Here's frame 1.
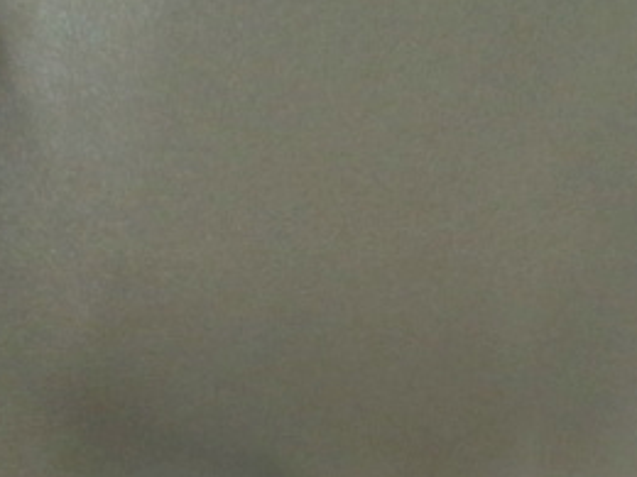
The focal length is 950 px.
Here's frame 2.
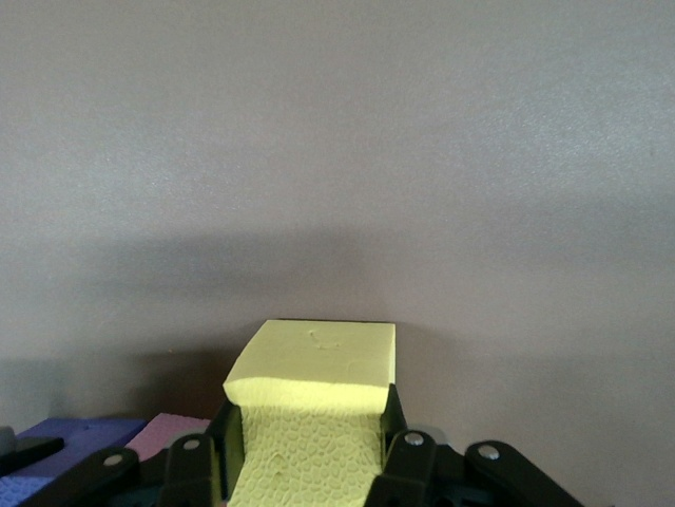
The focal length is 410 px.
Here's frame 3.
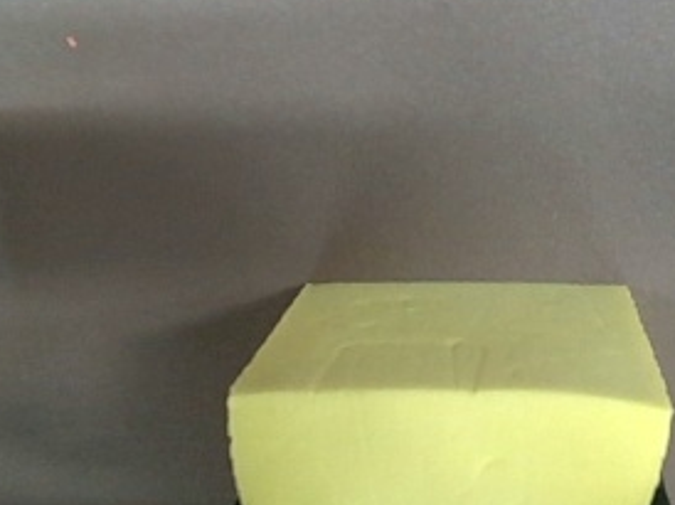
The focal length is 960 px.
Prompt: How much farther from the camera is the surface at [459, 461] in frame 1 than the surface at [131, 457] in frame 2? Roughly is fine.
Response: 7 cm

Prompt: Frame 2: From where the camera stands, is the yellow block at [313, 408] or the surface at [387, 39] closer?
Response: the yellow block at [313, 408]

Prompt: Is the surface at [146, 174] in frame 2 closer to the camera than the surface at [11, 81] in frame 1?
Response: no

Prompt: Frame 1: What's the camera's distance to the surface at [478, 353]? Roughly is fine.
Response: 18 cm

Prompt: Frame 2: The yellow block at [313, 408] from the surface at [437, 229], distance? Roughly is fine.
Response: 10 cm

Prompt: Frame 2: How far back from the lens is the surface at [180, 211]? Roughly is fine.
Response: 20 cm

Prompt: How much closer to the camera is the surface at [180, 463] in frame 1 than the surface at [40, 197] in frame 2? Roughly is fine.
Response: 3 cm

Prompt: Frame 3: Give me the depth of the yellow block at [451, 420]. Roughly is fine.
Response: 13 cm

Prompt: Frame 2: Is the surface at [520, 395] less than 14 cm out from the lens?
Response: no

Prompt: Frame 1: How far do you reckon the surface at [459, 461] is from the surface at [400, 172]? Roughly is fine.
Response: 6 cm

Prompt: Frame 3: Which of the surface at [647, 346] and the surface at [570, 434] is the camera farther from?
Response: the surface at [647, 346]

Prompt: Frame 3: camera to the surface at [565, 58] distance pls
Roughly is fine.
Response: 17 cm

